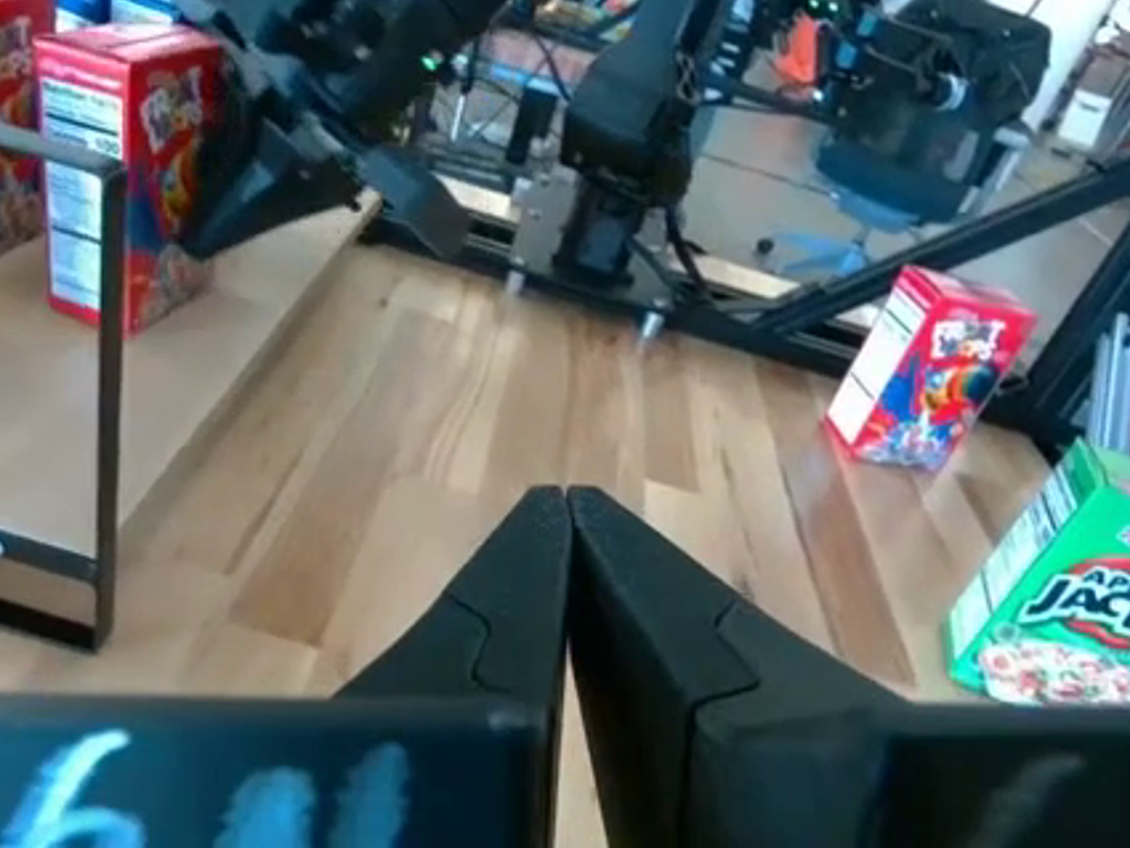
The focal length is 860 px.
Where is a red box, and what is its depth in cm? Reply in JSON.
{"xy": [953, 328], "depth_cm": 51.0}
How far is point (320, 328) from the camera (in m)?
0.53
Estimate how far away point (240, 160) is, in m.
0.39
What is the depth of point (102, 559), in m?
0.28
